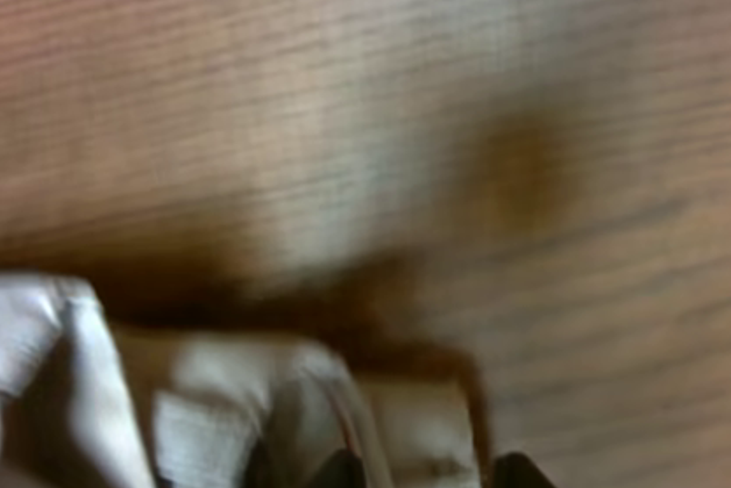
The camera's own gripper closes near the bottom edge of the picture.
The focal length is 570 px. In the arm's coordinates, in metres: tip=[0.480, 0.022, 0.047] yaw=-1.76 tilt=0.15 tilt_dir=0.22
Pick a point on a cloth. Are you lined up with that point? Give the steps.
Cloth: at (70, 425)
Going straight down, the gripper lands at: (439, 357)
Error right in the picture ≈ -0.083 m
Error up in the picture ≈ -0.011 m
Picture right, in the arm's axes = (cos(yaw), sin(yaw)) = (cos(-1.76), sin(-1.76)) = (-0.188, -0.982)
Picture up, in the arm's axes = (-sin(yaw), cos(yaw)) = (0.982, -0.188)
Move = error right · picture right + error up · picture up = -0.083 · (-0.188, -0.982) + (-0.011) · (0.982, -0.188) = (0.005, 0.084) m
Goal = tip + move = (0.480, 0.022) + (0.005, 0.084) = (0.485, 0.106) m
Distance to move = √(0.005² + 0.084²) = 0.084 m
Lined up (within 0.02 m)? 0.084 ≥ 0.02, so no
